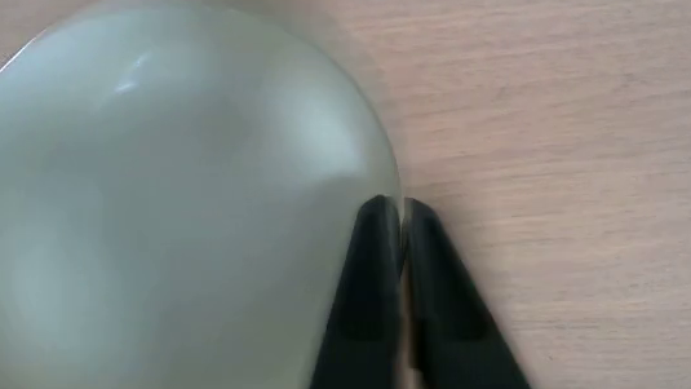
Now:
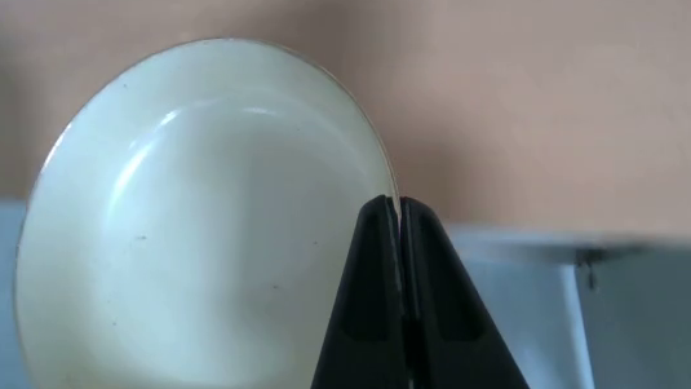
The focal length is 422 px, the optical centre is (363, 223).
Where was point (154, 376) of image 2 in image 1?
out of view
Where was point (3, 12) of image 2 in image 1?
out of view
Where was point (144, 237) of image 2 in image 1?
out of view
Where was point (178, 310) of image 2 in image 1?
out of view
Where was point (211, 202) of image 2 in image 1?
out of view
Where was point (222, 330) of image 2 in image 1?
out of view
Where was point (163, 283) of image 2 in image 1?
out of view
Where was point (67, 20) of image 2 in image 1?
out of view
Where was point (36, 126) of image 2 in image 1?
out of view
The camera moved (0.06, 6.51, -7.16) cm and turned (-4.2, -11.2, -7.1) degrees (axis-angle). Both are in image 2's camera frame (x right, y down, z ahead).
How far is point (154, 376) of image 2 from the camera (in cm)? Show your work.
Same point in image 1: out of view, so can't triangulate
Estimated depth: about 18.5 cm
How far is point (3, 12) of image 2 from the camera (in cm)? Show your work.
Same point in image 1: out of view, so can't triangulate
Estimated depth: about 36.9 cm
